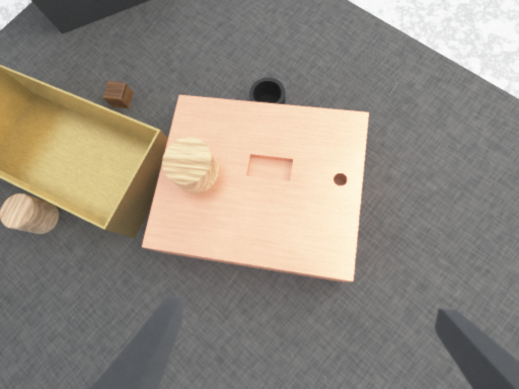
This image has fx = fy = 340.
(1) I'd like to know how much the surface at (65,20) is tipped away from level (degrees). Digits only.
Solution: 90
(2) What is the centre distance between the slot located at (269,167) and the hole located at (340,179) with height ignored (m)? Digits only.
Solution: 0.070
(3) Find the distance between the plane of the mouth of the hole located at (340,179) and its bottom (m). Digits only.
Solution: 0.018
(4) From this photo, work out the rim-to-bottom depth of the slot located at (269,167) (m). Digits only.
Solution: 0.008
